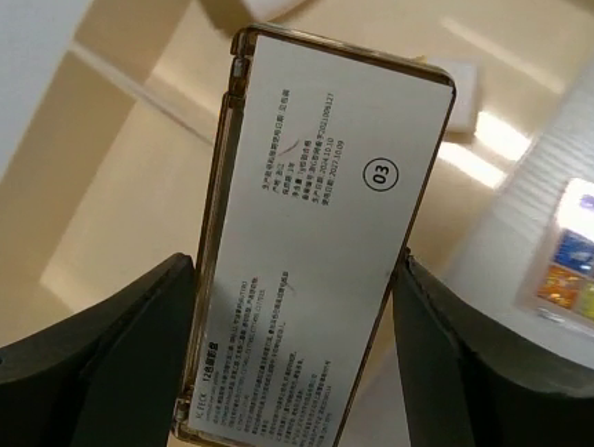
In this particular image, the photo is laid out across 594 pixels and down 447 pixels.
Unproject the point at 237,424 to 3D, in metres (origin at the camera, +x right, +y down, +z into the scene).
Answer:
(-0.017, 0.057, 0.155)

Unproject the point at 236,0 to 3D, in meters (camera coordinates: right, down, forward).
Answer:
(-0.034, -0.126, 0.301)

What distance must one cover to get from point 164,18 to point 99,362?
0.932ft

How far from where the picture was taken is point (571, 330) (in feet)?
0.874

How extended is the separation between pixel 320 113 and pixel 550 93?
0.631 feet

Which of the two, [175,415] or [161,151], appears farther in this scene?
[161,151]

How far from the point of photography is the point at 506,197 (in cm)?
27.6

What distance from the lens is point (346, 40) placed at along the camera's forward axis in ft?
0.985

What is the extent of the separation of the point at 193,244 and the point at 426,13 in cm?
19.1

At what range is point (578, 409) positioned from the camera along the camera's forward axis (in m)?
0.044

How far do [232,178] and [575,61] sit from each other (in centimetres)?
21.4

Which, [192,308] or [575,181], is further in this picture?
[575,181]

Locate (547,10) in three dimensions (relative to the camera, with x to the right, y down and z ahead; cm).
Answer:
(12.7, -10.8, 26.4)

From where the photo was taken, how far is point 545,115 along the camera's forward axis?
0.265 meters

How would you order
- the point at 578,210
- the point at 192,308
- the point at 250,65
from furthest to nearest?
the point at 578,210, the point at 192,308, the point at 250,65

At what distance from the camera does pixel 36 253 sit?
1.178ft

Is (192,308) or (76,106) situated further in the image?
(76,106)

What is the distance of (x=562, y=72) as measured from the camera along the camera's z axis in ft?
0.859

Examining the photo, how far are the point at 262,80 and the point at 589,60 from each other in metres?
0.210

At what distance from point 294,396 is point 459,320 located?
0.069m

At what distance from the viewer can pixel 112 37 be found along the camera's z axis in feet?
0.983

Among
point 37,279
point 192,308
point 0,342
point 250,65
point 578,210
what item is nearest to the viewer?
point 250,65

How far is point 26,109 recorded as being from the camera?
385 mm
